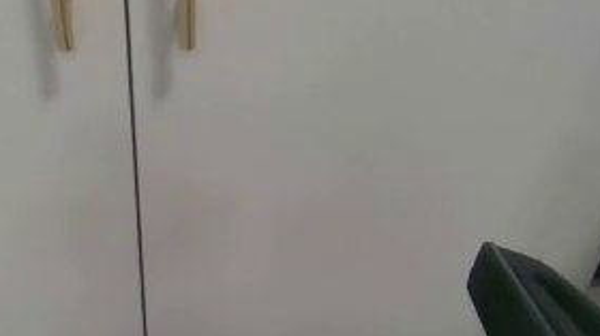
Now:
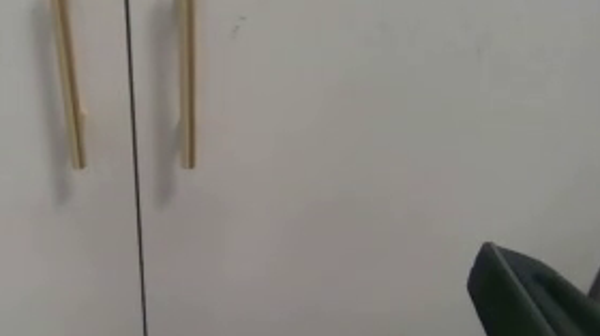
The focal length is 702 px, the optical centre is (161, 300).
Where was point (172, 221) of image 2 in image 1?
[170, 124]
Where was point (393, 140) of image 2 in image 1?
[413, 26]
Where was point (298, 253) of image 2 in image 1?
[308, 164]
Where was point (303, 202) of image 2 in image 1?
[313, 101]
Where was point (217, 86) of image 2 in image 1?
out of view
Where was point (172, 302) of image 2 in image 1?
[170, 222]
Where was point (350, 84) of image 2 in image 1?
out of view
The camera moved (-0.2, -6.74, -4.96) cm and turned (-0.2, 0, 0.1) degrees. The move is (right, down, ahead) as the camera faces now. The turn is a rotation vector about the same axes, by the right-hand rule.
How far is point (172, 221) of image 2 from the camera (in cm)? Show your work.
Match in image 1: (170, 124)
Lens distortion: small
With the camera's turn undone = (170, 124) rotated by (0.2, 0, -0.1) degrees = (170, 121)
Disparity in y = 121 - 221 = -100 px
Pixels from centre = 121 - 300 = -179 px
Depth = (focal length · move down - pixels from centre · move ahead) / disparity = (702 · (-6.74) - (-179) · (-4.96)) / (-100) = (-4731.48 - 887.84) / (-100) = -5619.32 / (-100) = 56.2 cm
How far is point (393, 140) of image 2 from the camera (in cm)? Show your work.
Match in image 1: (413, 26)
Lens distortion: small
With the camera's turn undone = (413, 26) rotated by (0.2, 0, -0.1) degrees = (413, 23)
Disparity in y = 23 - 140 = -117 px
Pixels from centre = 23 - 300 = -277 px
Depth = (focal length · move down - pixels from centre · move ahead) / disparity = (702 · (-6.74) - (-277) · (-4.96)) / (-117) = (-4731.48 - 1373.92) / (-117) = -6105.4 / (-117) = 52.2 cm
